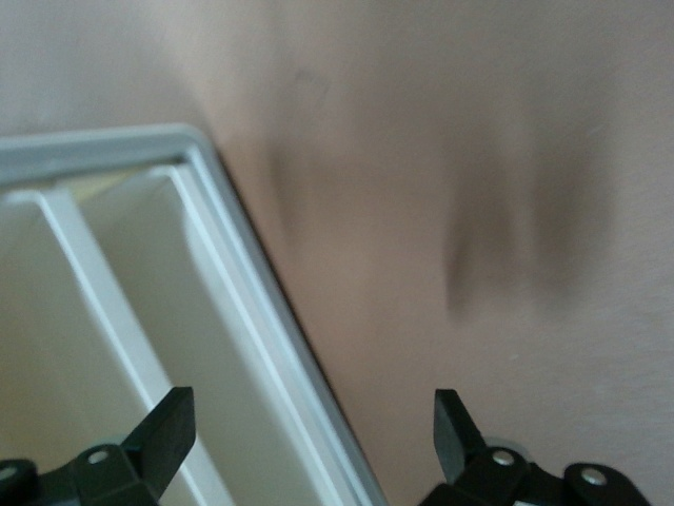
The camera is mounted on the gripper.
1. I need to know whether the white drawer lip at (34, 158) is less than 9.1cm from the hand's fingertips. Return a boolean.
False
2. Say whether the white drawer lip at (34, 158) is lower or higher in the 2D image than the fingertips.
Higher
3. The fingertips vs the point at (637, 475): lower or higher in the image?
Higher
